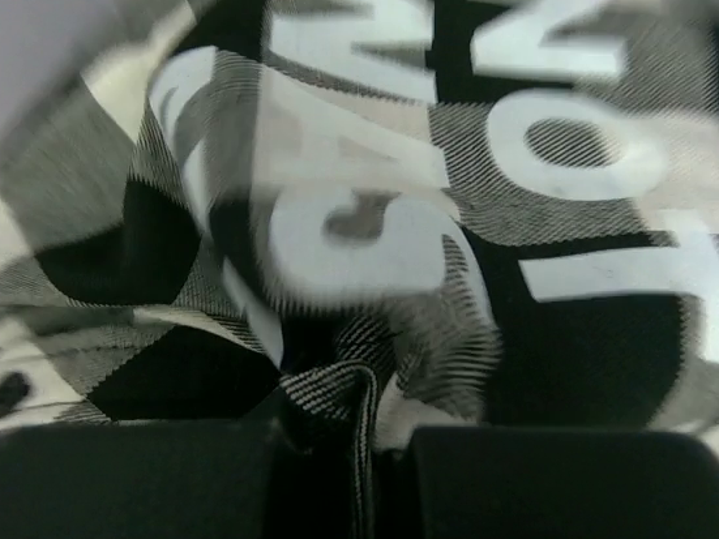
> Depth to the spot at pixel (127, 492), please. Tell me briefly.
Maybe 31 millimeters.
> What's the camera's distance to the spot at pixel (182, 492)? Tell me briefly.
31 millimeters or so.
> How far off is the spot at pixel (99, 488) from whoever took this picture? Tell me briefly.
Somewhere near 31 millimeters.
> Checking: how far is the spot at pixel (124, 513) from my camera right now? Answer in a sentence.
The depth is 30 millimeters.
